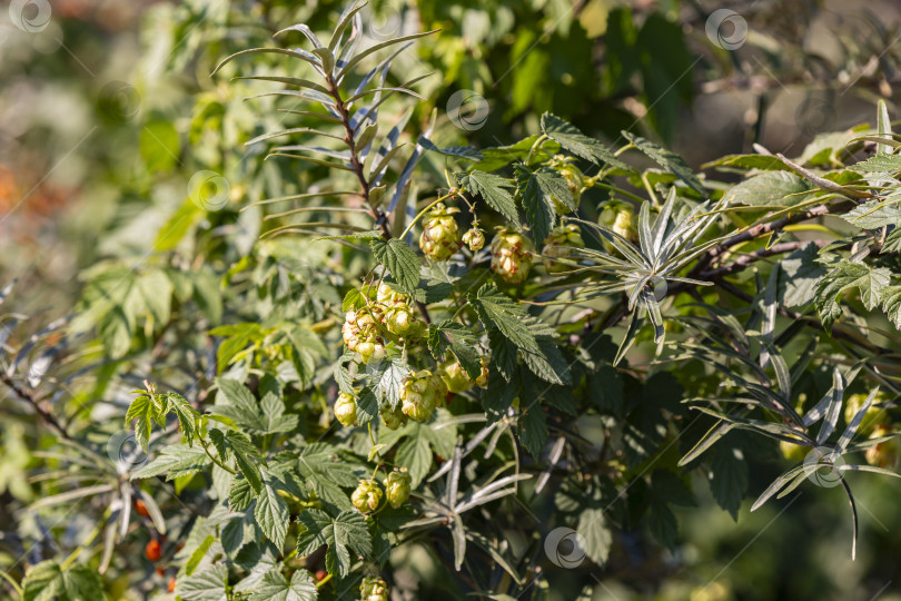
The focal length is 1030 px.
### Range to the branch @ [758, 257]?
Its depth is about 59.9 cm.

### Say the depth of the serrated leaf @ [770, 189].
I'd say 59.0 cm.

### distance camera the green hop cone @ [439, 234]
Around 54.9 cm.

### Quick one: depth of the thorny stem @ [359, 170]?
Roughly 57.3 cm from the viewpoint.

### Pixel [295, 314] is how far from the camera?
Its depth is about 69.3 cm.

